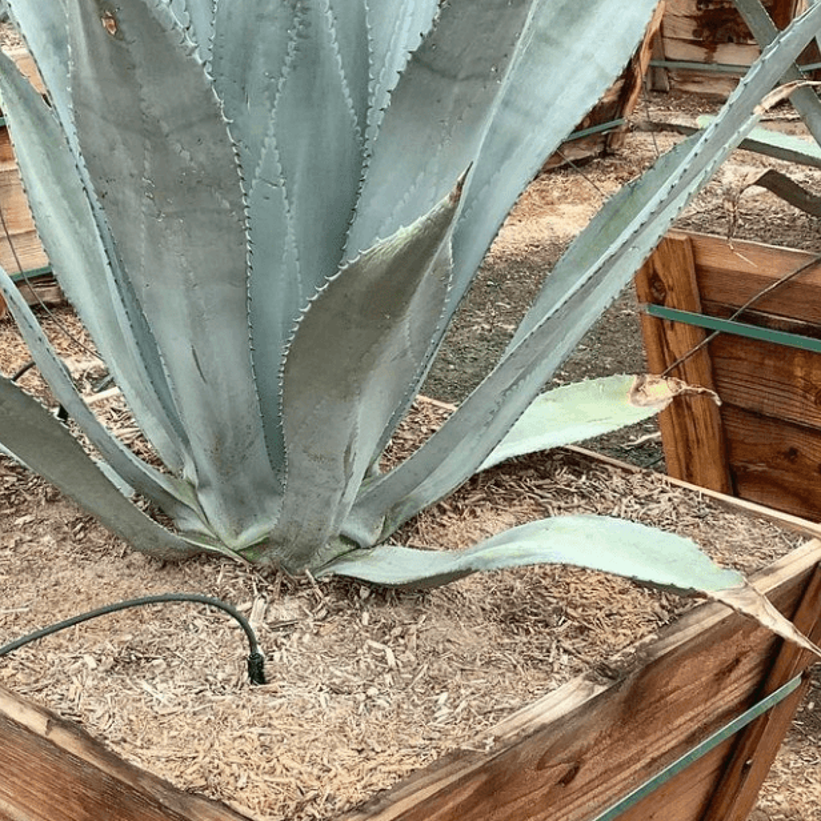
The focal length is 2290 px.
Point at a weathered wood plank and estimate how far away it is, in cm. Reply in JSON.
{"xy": [695, 368], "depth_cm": 380.9}
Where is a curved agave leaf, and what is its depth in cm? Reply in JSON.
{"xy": [291, 52], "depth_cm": 279.4}
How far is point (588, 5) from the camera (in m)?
2.916
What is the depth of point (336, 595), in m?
2.921
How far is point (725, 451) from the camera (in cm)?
382.5
